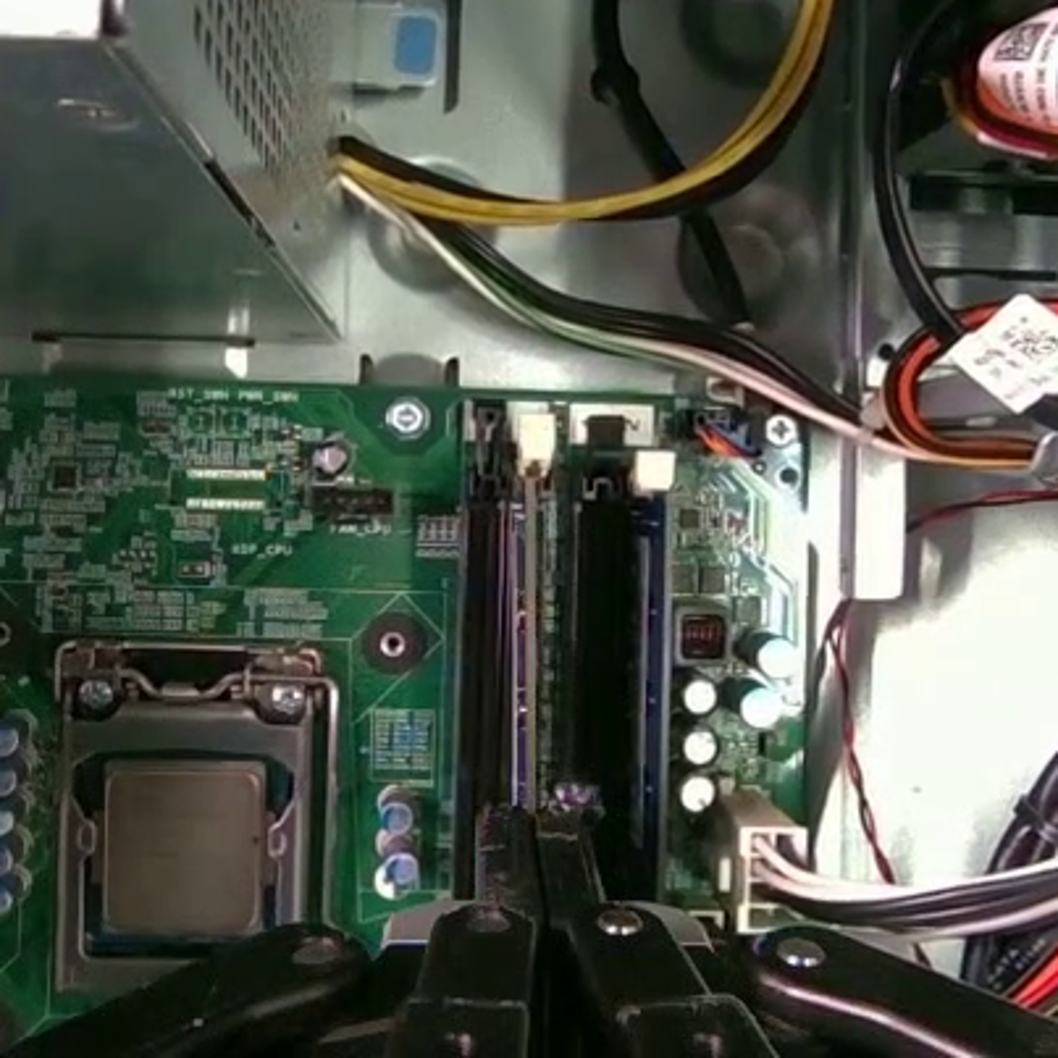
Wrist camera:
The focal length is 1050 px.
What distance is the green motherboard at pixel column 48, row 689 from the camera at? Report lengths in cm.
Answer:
19.7 cm
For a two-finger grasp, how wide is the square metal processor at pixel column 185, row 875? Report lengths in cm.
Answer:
3.0 cm
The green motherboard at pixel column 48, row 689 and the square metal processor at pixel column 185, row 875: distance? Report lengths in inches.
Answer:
1.7 in
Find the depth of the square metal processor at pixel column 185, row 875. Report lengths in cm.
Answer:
19.2 cm
